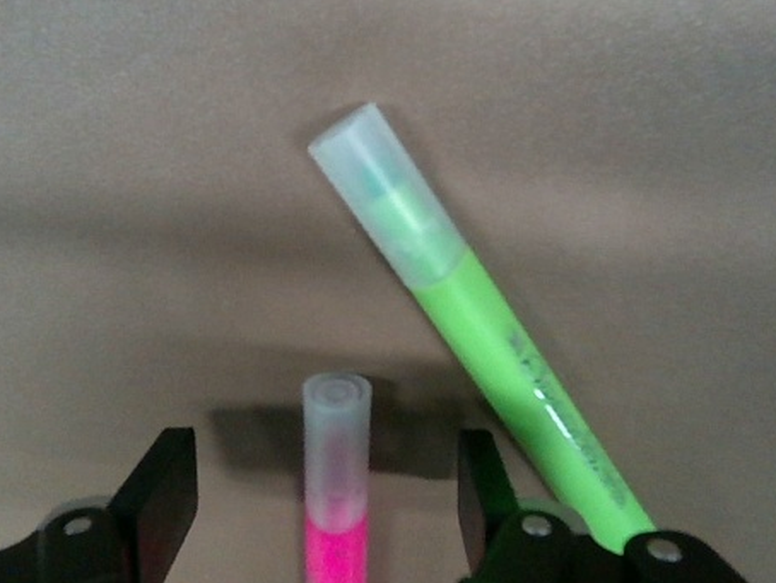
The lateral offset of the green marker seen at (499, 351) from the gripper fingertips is 3.9 cm to the right.
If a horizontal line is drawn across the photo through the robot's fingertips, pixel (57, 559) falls below it.
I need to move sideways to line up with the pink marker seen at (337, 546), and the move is 0.3 cm to the right.
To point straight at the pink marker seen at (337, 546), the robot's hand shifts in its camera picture down.
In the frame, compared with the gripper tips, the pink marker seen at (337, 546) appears lower.
